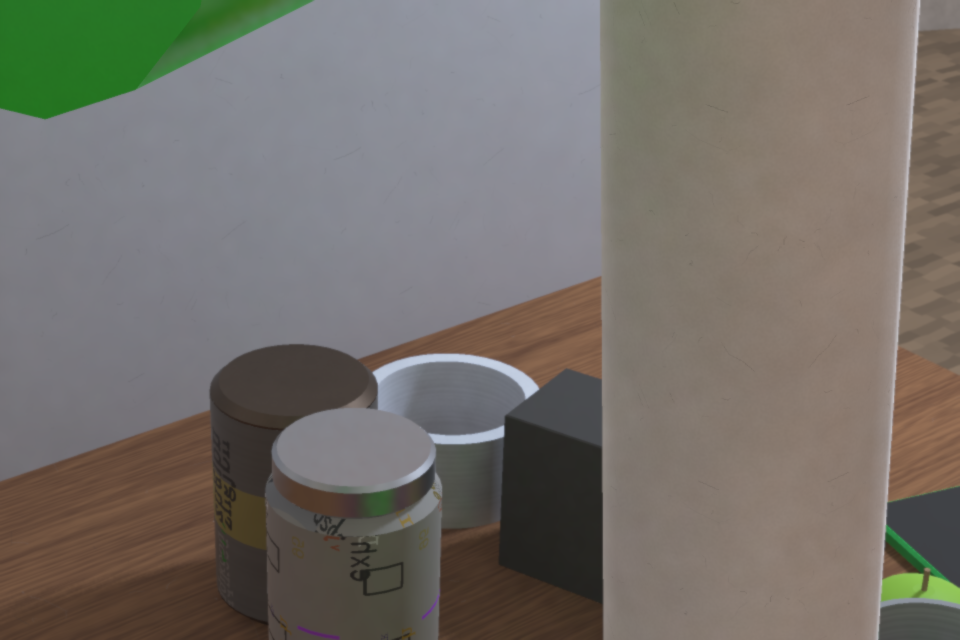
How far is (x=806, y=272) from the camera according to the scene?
1.618ft

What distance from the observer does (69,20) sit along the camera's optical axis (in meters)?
0.36

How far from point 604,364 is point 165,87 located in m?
0.47

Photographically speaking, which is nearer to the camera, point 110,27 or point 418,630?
point 110,27

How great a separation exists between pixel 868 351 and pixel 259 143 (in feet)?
1.79

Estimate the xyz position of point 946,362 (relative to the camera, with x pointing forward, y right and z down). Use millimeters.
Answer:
(3144, 753, 69)

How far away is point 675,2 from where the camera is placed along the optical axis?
47.2 centimetres

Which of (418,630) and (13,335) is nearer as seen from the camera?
(418,630)

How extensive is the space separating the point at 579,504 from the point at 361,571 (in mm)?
150

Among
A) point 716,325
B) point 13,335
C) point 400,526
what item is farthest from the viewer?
point 13,335

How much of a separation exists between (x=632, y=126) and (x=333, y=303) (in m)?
0.60

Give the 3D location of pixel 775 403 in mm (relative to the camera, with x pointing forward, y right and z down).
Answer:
(509, 77, 22)

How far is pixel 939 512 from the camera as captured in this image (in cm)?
96.6

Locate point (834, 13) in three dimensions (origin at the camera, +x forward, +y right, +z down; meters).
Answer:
(0.467, 0.085, -0.073)

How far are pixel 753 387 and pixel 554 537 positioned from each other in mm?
404

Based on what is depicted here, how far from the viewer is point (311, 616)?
78.1 centimetres

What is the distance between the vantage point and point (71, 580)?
0.91 m

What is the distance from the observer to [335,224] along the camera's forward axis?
106.0cm

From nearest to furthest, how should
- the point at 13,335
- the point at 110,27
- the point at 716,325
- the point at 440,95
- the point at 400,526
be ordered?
the point at 110,27 < the point at 716,325 < the point at 400,526 < the point at 13,335 < the point at 440,95

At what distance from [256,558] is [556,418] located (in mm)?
149

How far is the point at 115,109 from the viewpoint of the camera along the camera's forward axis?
3.093 ft

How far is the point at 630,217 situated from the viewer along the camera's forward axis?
20.00 inches

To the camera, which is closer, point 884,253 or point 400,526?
point 884,253
